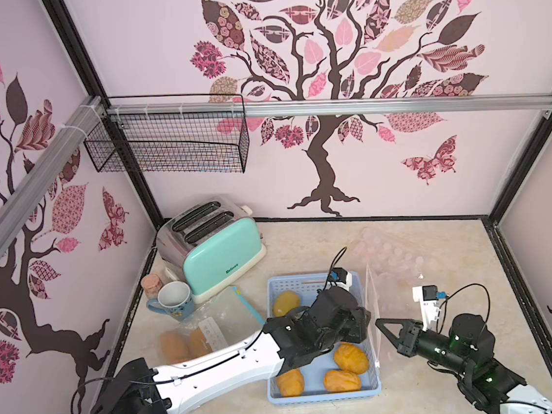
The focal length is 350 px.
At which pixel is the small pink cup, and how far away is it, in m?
(151, 283), 0.932 m
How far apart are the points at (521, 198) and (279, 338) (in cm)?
99.0
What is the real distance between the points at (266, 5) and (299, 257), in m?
0.67
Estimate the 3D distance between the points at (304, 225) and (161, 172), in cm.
48.8
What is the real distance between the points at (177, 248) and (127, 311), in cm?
28.5
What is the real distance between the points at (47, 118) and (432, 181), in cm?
105.8
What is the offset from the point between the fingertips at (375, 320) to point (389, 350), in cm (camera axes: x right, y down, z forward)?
2.4, 5.7, -2.4
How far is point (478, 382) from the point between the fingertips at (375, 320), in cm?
22.7
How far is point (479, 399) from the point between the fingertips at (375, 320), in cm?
24.3
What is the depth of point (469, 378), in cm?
61.6
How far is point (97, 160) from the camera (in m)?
0.85
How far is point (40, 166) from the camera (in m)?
0.71
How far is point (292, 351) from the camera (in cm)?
54.4
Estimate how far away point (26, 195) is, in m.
0.66
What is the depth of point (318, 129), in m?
1.03
